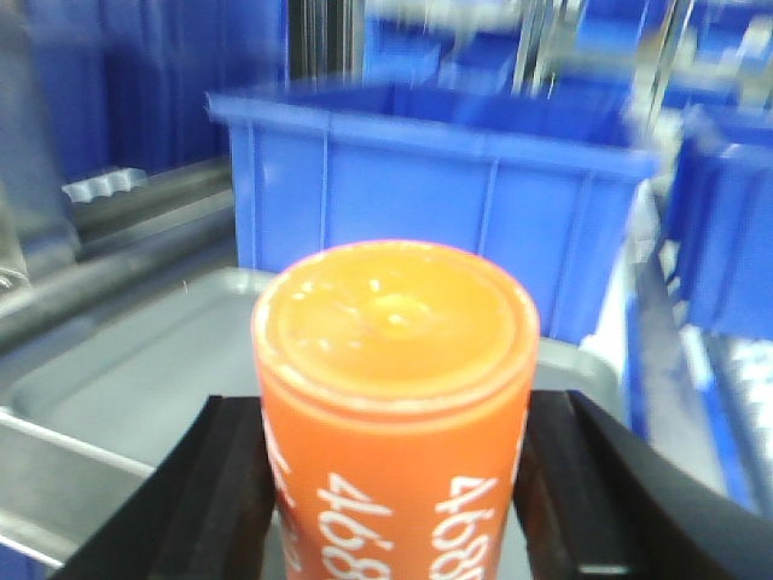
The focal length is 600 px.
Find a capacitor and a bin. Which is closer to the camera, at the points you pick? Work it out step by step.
Capacitor: at (396, 364), depth ≈ 8.3 cm
Bin: at (423, 192), depth ≈ 47.5 cm
Compare the depths: 8.3 < 47.5
Closer: capacitor
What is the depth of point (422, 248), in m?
0.11
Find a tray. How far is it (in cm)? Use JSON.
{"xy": [120, 364], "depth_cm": 41.8}
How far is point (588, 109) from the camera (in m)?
0.72
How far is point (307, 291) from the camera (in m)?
0.10
